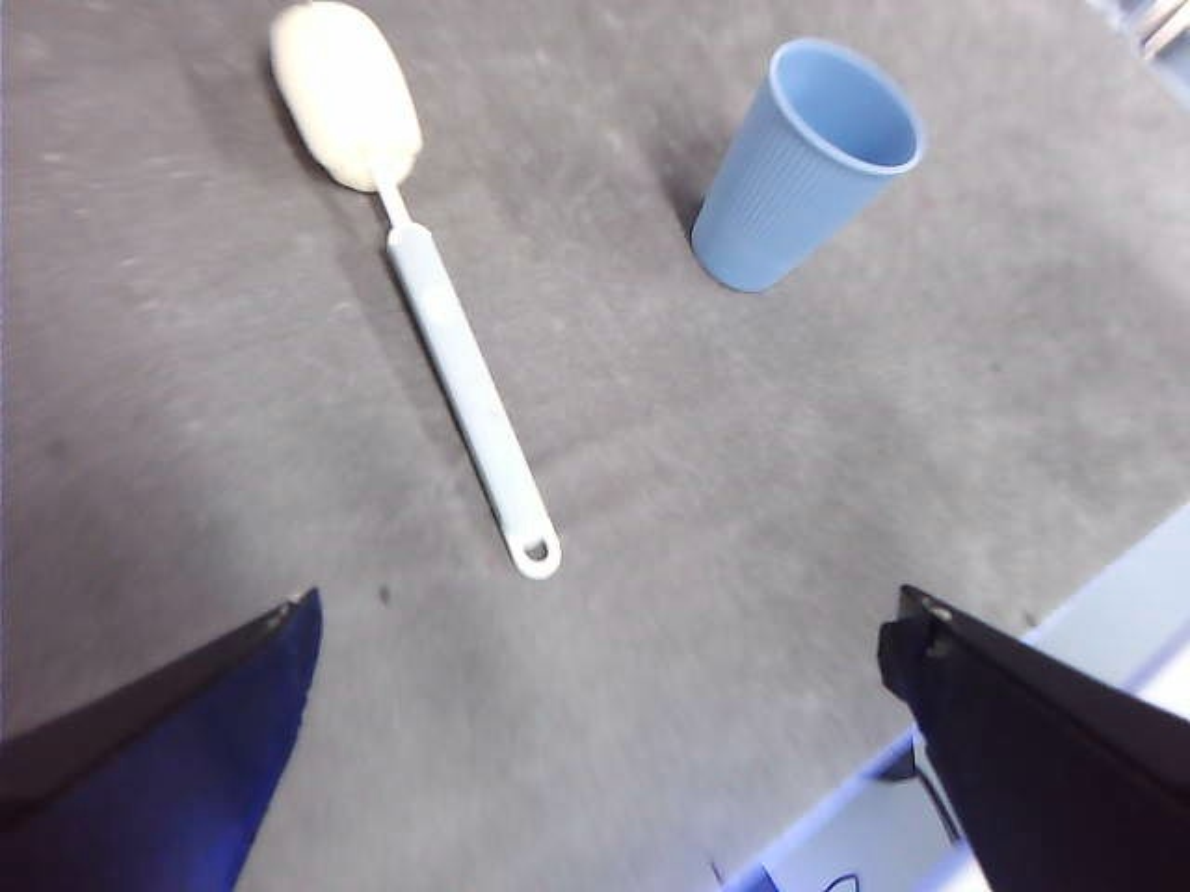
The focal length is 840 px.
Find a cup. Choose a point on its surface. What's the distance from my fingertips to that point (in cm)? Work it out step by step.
Where the fingertips would meet: at (615, 649), depth ≈ 12.3 cm
Cup: at (845, 110), depth ≈ 43.1 cm
Forward = object depth - fingertip depth = 43.1 - 12.3 = 30.8 cm
Right of the fingertips ≈ 11.9 cm
Down from the fingertips ≈ -20.1 cm
Distance = √(forward² + right² + down²) = √(30.8² + 11.9² + (-20.1)²) = 38.7 cm
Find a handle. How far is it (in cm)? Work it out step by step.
Location: (493, 445)
Opposite edges: (404, 225), (546, 577)
Size in the image = √((546 - 404)² + (577 - 225)²) = 380 px
Physical size ≈ 17.0 cm
Distance = focal length × physical size / size in the image = 840 × 17.0 / 380 = 37.6 cm
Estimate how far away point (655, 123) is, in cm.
51.6
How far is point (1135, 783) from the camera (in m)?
0.067
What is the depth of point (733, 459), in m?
0.411
